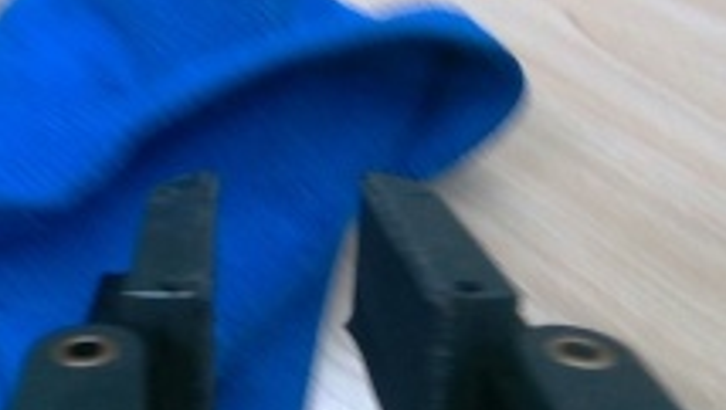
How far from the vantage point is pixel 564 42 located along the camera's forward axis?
24.0 centimetres

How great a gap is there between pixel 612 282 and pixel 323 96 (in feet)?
0.274

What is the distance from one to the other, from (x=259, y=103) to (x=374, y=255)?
10.2 centimetres

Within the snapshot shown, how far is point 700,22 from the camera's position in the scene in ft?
0.816

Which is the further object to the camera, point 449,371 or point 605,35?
point 605,35

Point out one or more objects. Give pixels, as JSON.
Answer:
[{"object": "blue cloth", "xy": [100, 150]}]

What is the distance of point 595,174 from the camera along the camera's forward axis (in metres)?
0.212

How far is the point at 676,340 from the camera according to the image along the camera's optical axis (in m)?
0.186

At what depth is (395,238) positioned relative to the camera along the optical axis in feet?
0.286

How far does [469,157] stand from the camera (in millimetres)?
208

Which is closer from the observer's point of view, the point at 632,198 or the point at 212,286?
the point at 212,286

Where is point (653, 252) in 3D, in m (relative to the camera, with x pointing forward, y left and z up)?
(0.199, -0.070, -0.012)

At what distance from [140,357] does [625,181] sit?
0.171 meters

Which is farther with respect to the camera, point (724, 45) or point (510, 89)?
point (724, 45)

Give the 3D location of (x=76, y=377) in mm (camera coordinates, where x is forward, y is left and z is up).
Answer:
(62, 25, -15)

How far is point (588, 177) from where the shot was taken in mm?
211

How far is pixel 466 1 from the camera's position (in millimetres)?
248

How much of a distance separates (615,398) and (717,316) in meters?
0.139
